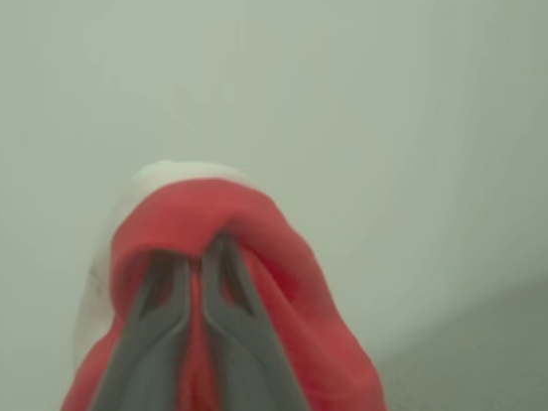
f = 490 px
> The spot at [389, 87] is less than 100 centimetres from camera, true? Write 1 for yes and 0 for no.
1
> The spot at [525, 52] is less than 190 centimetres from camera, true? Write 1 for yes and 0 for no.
1
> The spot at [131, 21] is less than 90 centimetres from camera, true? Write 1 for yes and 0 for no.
1
